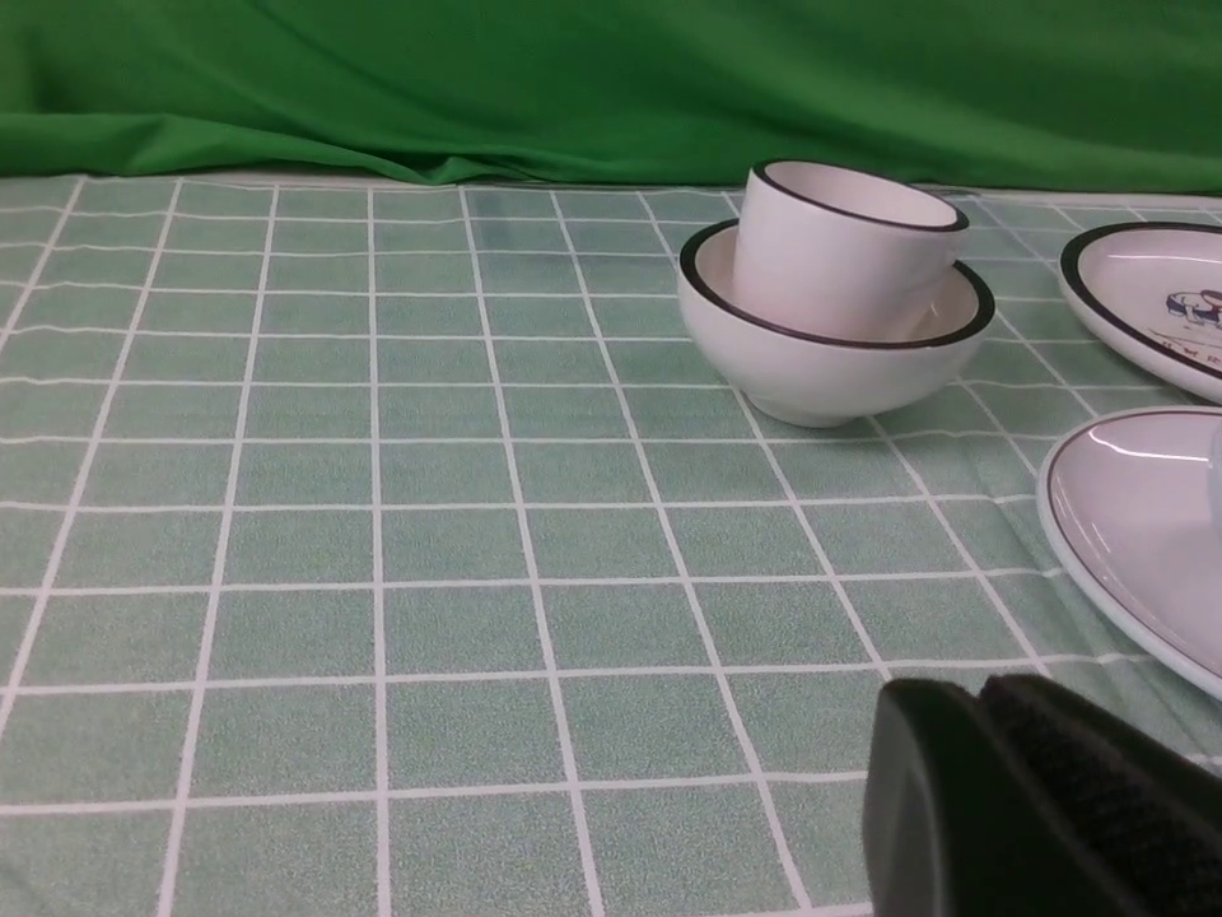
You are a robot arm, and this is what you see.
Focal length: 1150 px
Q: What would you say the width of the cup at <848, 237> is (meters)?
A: approximately 0.072m
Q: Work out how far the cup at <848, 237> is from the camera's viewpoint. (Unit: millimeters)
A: approximately 380mm
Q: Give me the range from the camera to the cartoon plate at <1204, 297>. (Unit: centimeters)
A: approximately 54.8cm
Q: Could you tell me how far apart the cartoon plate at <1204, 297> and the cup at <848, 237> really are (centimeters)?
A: approximately 27.3cm
